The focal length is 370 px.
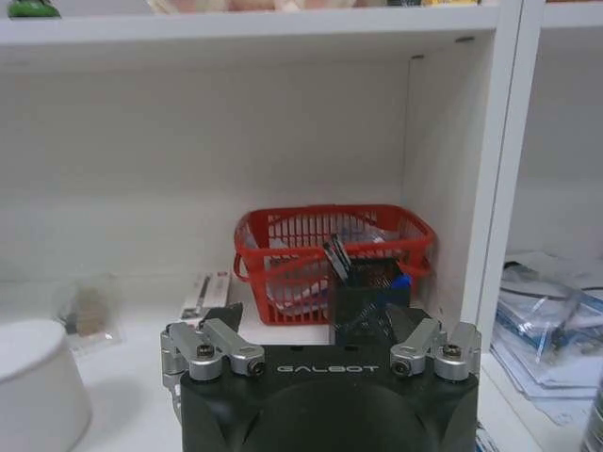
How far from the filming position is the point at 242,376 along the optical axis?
0.118 metres

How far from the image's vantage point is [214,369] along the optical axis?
0.115m

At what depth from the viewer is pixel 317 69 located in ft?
1.737

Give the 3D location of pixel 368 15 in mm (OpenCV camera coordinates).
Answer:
(59, -175, 299)

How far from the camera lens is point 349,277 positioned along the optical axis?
0.397 m

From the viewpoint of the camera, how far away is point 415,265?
450 millimetres

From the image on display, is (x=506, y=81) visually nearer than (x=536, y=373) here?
Yes

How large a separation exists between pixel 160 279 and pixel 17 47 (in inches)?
15.23

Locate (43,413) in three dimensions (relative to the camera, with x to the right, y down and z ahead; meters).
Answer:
(-0.199, 0.146, 0.286)

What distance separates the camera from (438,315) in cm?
45.6

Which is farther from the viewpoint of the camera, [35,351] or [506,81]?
[506,81]

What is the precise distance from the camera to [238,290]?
570mm

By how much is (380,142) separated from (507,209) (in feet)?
0.825

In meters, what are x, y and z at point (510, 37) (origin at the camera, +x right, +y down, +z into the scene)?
(0.180, -0.162, 0.307)

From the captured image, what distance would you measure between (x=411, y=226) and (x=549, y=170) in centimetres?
26.7

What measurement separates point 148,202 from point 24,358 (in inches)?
13.43

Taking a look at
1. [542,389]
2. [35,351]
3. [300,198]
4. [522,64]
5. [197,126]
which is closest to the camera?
[35,351]

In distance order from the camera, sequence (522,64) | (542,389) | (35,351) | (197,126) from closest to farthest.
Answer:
(35,351)
(522,64)
(542,389)
(197,126)

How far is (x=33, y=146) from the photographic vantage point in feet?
1.822

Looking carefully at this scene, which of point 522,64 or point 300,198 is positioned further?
point 300,198

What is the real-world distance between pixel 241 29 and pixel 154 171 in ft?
1.096

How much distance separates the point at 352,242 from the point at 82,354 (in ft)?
1.301

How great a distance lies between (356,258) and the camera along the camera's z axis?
0.404 metres
